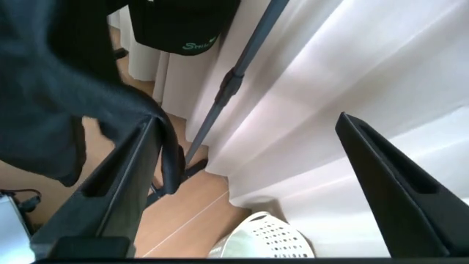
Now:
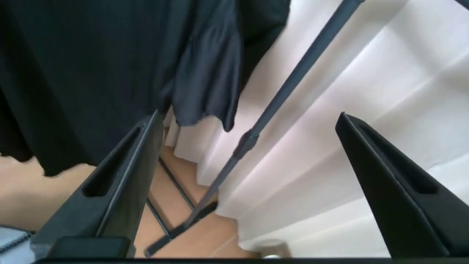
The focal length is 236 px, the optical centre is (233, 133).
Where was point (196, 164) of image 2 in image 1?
[184, 120]
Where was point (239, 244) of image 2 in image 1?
[230, 201]
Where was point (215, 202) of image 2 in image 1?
[204, 159]
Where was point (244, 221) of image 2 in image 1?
[234, 178]
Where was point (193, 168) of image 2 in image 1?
[182, 124]
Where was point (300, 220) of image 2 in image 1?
[290, 176]
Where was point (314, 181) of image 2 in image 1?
[308, 135]
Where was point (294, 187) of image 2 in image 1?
[286, 142]
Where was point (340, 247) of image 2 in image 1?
[331, 204]
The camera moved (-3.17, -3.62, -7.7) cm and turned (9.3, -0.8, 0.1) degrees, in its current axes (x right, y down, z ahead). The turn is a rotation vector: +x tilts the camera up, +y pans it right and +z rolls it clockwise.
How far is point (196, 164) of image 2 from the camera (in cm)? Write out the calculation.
Same point in image 1: (184, 120)
Lens distortion: small
Corrected for the turn = (184, 120) rotated by (-9.3, 0.8, -0.1) degrees = (187, 158)
Disparity in x = 187 - 196 = -9 px, too small to triangulate
Estimated depth ≈ 130.8 cm
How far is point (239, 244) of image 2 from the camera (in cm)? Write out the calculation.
Same point in image 1: (230, 201)
Lens distortion: small
Corrected for the turn = (230, 201) rotated by (-9.3, 0.8, -0.1) degrees = (233, 245)
Disparity in x = 233 - 239 = -6 px, too small to triangulate
Estimated depth ≈ 113.3 cm
